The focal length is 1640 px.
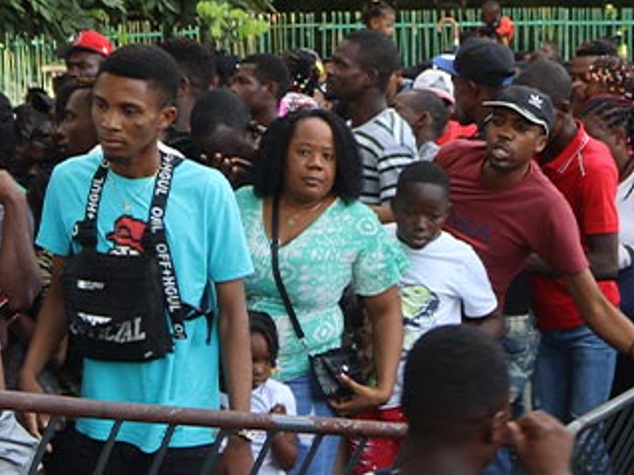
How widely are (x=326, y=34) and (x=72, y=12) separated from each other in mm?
13580

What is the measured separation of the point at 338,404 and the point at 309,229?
1.99ft

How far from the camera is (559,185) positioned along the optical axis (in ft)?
22.1

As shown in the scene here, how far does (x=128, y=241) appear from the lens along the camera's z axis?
4871 mm

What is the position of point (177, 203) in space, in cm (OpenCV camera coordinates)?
(-41, -10, 489)

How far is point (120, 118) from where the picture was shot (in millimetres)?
4915

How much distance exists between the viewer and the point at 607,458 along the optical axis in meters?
4.92

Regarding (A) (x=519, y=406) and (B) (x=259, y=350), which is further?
(A) (x=519, y=406)

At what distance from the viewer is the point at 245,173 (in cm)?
662

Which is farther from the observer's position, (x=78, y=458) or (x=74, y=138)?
(x=74, y=138)

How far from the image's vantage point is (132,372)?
16.0 ft

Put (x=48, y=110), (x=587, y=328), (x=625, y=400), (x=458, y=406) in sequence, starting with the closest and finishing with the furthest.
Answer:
(x=458, y=406), (x=625, y=400), (x=587, y=328), (x=48, y=110)

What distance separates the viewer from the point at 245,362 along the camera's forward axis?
16.2ft

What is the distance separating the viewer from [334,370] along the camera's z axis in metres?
5.58

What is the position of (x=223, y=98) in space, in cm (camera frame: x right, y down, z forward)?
(-40, -59, 709)

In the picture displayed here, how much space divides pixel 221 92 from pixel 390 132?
78 cm

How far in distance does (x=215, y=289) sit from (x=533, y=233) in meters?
1.67

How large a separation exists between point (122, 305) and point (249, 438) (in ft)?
2.04

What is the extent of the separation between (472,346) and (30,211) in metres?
3.00

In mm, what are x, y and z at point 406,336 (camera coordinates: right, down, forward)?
(325, 361, 5952)

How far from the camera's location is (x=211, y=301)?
16.3 ft

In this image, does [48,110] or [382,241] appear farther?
[48,110]

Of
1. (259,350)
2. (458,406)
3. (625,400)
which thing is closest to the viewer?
(458,406)
